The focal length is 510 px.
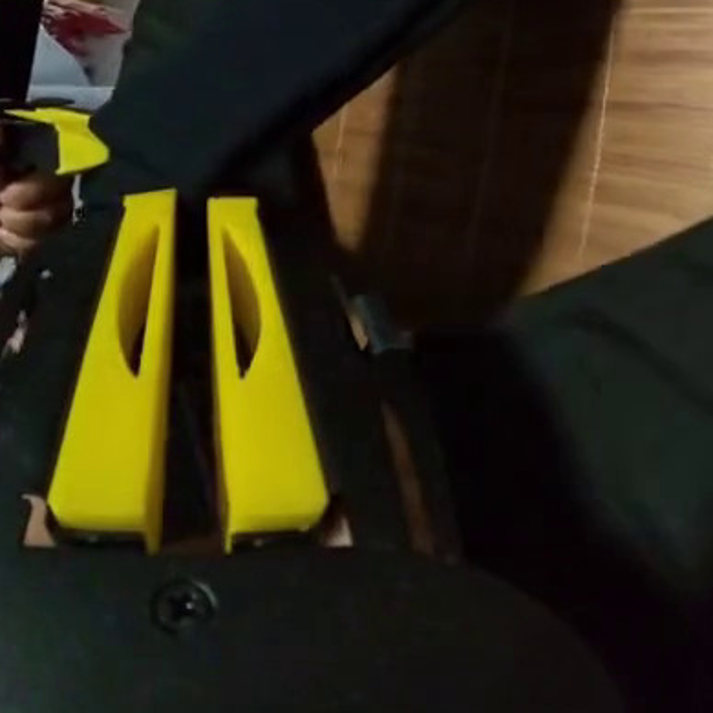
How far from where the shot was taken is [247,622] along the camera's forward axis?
52mm

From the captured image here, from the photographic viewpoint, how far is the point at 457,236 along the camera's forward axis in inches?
11.85

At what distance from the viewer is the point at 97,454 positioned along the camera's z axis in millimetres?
65

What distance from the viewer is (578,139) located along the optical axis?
24.0cm

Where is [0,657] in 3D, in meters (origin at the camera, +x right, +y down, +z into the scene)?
(-0.033, 0.034, 0.041)

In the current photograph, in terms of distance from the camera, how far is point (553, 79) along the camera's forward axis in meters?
0.243

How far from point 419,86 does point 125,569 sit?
0.330 metres

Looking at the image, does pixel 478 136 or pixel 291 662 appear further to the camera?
pixel 478 136

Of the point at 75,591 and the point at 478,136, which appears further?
the point at 478,136

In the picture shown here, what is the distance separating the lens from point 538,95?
25.1cm

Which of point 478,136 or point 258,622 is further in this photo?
point 478,136

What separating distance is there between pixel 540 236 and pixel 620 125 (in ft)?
0.228

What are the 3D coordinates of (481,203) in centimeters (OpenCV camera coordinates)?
(7.5, -8.3, 28.7)

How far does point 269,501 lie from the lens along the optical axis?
6.9cm

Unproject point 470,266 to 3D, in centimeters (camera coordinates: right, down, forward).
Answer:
(6.7, -4.9, 29.7)

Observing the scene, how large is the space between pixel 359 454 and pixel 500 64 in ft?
0.888

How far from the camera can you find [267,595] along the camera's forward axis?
5.4 cm

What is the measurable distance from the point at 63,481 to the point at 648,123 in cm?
26.5

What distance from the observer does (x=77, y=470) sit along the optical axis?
0.206 feet

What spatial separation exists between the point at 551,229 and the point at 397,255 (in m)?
0.108
